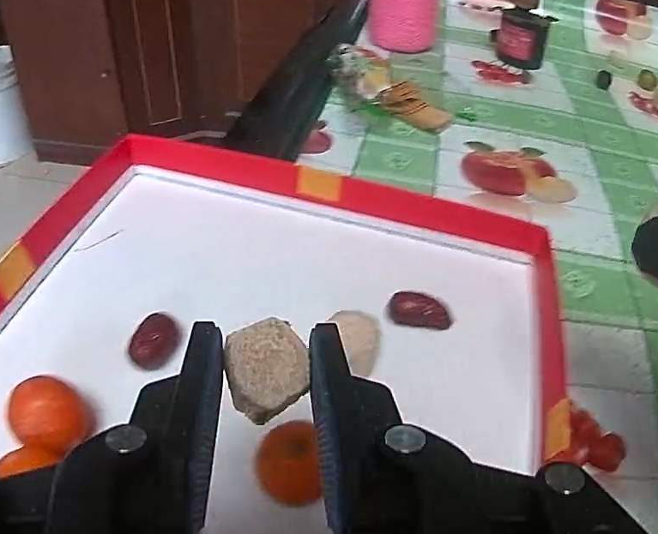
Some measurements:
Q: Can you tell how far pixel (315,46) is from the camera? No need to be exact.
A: ~54 cm
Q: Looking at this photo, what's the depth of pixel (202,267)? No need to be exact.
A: ~27 cm
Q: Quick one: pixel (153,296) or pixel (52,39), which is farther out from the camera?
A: Pixel (52,39)
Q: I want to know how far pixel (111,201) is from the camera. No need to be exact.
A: ~30 cm
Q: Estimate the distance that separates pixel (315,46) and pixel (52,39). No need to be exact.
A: ~119 cm
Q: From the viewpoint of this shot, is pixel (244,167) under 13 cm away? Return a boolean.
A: False
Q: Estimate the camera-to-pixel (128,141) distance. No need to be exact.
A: ~30 cm
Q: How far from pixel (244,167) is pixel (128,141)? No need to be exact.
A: ~8 cm
